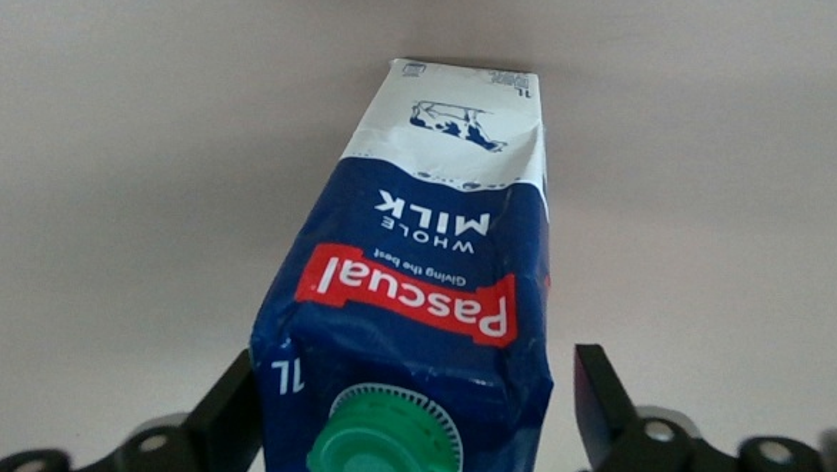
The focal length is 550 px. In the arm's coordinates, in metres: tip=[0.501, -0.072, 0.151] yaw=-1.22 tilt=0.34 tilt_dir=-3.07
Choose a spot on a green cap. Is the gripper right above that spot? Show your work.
Green cap: pixel (384, 454)
Going straight down, the gripper lands at: (464, 148)
Offset right in the image ≈ -0.002 m
Offset up in the image ≈ 0.014 m (measured parallel to the ground, though from here the point appears below the landing spot)
Image right, in the arm's axes = (cos(yaw), sin(yaw)) = (cos(-1.22), sin(-1.22)) = (0.344, -0.939)
Image up, in the arm's axes = (-sin(yaw), cos(yaw)) = (0.939, 0.344)
Move = offset right × image right + offset up × image up = -0.002 × (0.344, -0.939) + 0.014 × (0.939, 0.344) = (0.012, 0.007) m
Goal = tip + move = (0.501, -0.072) + (0.012, 0.007) = (0.513, -0.065) m
Distance to move = √(0.012² + 0.007²) = 0.014 m
Lined up (within 0.02 m)? 0.014 < 0.02, so yes
